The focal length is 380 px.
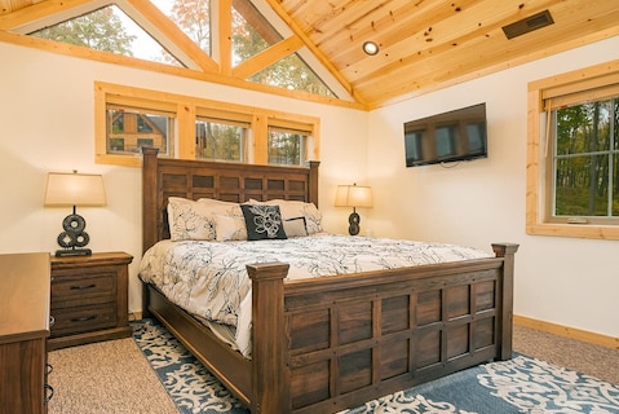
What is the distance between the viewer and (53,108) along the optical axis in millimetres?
3115

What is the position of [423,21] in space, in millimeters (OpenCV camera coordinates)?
(1120, -1868, 3913)

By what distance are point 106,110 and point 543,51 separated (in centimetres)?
407

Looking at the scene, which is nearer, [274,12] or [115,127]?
[115,127]

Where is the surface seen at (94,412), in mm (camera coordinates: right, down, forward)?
(-1133, 1079, 1873)

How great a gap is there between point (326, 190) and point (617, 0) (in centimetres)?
310

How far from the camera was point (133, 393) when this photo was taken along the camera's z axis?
208 centimetres

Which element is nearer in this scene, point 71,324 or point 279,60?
point 71,324

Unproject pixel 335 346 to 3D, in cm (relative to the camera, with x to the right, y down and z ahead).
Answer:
(12, 71, 196)

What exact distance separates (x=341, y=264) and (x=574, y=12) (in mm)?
2960

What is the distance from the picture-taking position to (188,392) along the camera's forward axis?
2.13 meters

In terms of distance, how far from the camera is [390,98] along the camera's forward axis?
5017 mm

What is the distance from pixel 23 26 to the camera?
3.04 m

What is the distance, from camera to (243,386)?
1.85 metres

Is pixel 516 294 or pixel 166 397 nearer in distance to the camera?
pixel 166 397

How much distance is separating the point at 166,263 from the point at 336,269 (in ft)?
5.01

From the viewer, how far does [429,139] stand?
14.3 feet

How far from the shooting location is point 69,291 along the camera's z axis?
8.95 feet

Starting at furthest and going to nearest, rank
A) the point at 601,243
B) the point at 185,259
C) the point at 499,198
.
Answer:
the point at 499,198
the point at 601,243
the point at 185,259

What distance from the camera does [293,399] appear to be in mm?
1828

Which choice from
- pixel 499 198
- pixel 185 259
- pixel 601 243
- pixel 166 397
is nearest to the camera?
pixel 166 397

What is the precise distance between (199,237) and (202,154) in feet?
3.71

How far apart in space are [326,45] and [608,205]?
3294 millimetres
